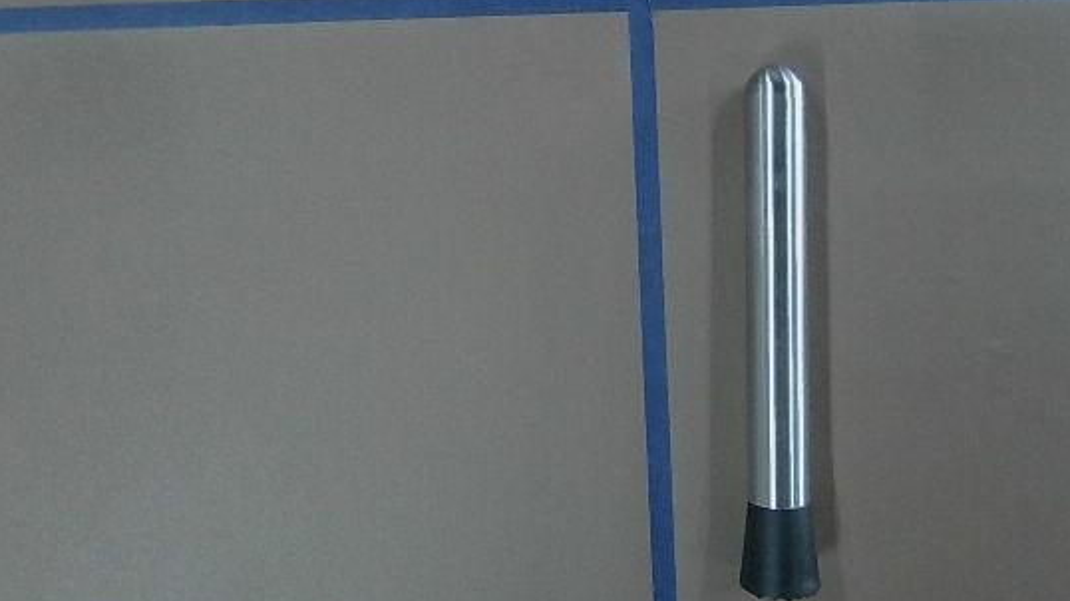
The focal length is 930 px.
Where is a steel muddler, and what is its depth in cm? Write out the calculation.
Position in the image: (774, 341)
Endpoints: (780, 68), (780, 600)
Apparent size = 600 − 68 = 532 px
Actual size ≈ 21.0 cm
Depth = focal length × actual size / apparent size = 930 × 21.0 / 532 = 36.7 cm
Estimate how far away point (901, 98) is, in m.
0.380
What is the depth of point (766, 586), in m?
0.370
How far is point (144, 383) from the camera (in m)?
0.373
